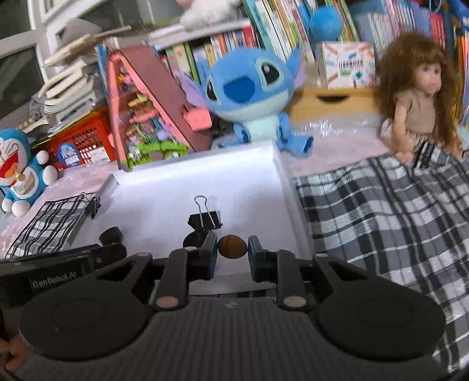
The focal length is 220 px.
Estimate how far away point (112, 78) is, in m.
0.291
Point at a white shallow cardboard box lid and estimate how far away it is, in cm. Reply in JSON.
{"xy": [245, 183], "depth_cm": 31.0}
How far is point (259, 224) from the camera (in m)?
0.246
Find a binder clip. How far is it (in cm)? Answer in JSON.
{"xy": [202, 222], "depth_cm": 24.0}
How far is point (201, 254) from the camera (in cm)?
9.7
